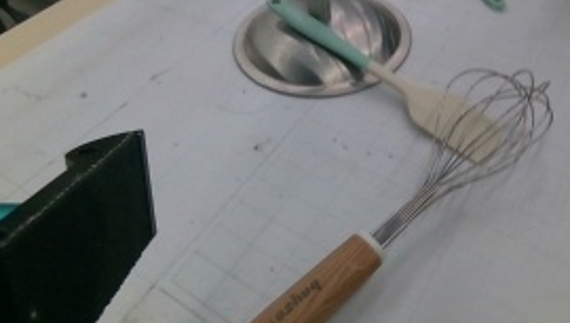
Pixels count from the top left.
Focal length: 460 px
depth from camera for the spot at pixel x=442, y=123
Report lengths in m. 0.299 m
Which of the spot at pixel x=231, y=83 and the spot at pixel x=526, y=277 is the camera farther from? the spot at pixel x=231, y=83
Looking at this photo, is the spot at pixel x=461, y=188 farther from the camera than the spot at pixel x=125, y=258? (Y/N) Y
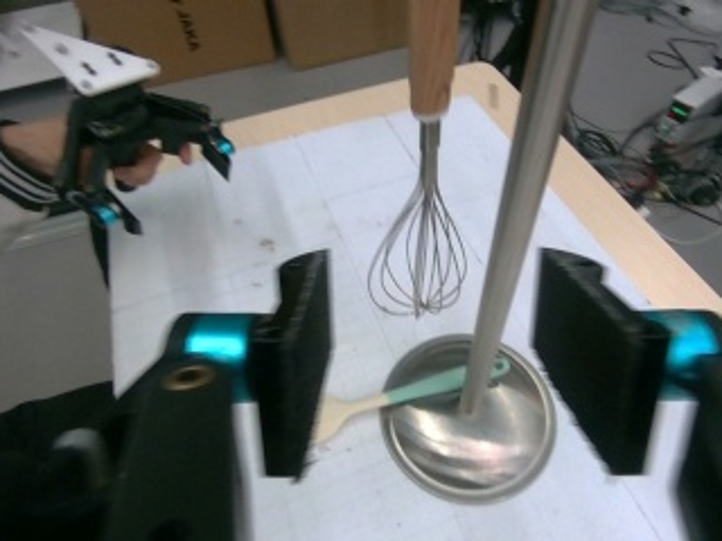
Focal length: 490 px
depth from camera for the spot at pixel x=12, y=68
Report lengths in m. 1.939 m
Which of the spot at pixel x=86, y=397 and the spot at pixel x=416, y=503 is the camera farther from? the spot at pixel x=86, y=397
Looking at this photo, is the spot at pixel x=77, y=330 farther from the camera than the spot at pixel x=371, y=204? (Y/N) Y
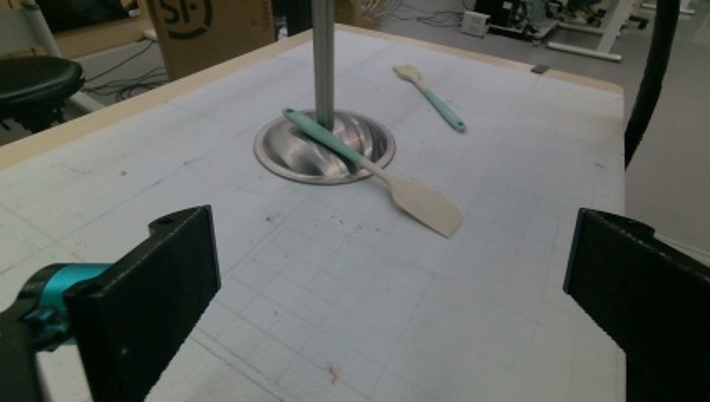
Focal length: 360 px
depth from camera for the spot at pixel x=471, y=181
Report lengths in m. 0.351 m
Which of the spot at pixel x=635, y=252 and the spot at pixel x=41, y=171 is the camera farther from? the spot at pixel x=41, y=171
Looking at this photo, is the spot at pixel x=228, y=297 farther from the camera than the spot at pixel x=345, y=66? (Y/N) N
